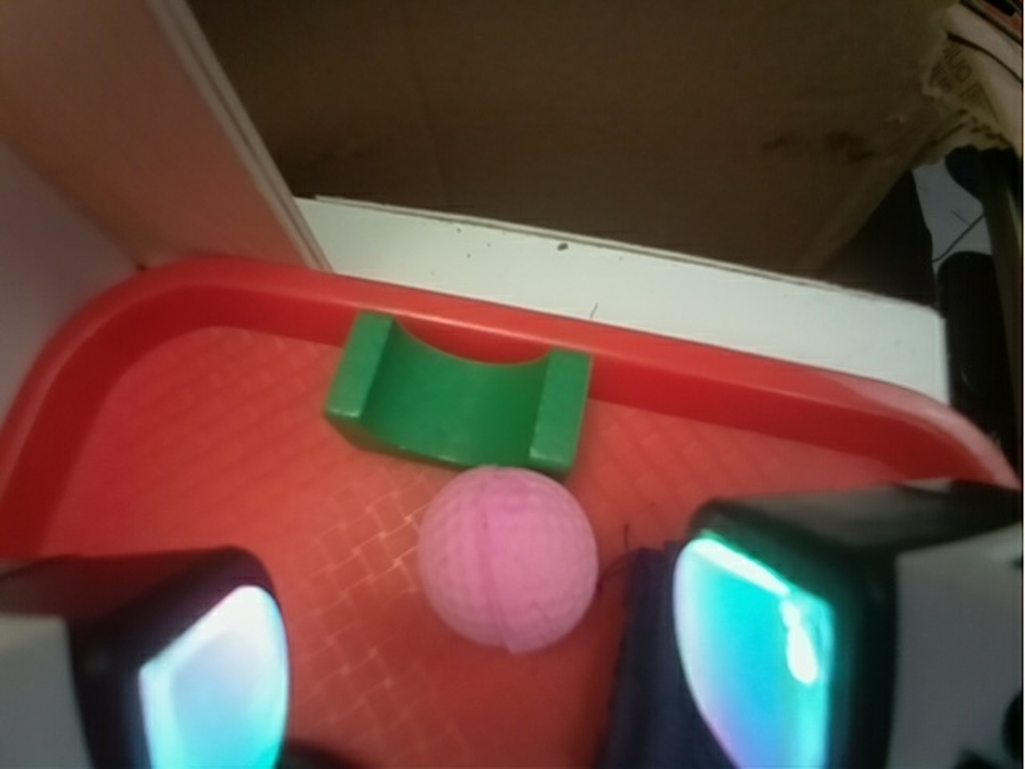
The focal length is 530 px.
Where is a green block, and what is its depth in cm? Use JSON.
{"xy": [407, 399], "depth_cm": 14.5}
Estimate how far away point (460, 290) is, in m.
0.18
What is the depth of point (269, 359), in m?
0.17
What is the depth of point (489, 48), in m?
0.17
